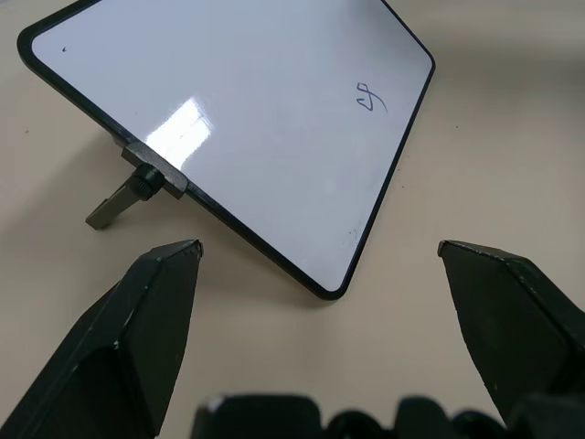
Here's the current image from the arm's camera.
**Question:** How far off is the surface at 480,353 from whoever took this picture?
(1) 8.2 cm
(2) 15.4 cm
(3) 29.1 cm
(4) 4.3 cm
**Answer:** 1

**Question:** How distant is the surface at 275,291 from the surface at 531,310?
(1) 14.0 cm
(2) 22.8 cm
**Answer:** 1

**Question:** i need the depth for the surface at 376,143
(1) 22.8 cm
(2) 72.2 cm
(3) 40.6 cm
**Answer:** 1

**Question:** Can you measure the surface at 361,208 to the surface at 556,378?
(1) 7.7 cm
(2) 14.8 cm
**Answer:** 2

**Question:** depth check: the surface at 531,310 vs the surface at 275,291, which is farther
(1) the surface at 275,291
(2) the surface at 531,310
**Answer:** 1

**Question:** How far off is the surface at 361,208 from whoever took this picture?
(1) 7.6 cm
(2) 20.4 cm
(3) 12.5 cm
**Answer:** 2

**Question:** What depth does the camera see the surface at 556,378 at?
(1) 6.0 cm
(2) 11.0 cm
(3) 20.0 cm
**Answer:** 1

